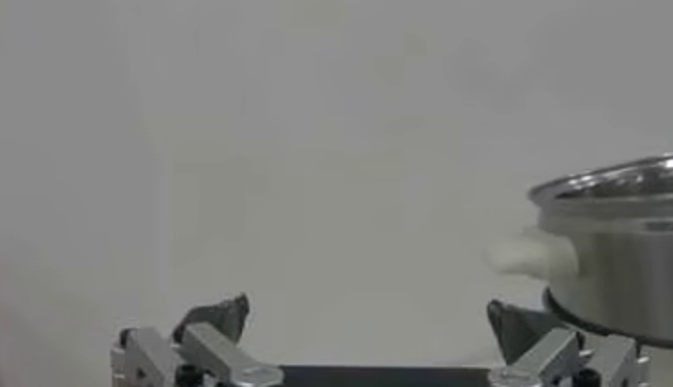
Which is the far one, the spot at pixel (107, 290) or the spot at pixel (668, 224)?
Probably the spot at pixel (107, 290).
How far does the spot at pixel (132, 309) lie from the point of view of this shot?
It's about 73 centimetres away.
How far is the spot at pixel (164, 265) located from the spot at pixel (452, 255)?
It comes to 34 centimetres.
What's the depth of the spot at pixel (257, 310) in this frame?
Estimated at 72 centimetres.
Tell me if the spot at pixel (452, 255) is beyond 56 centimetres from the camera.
Yes
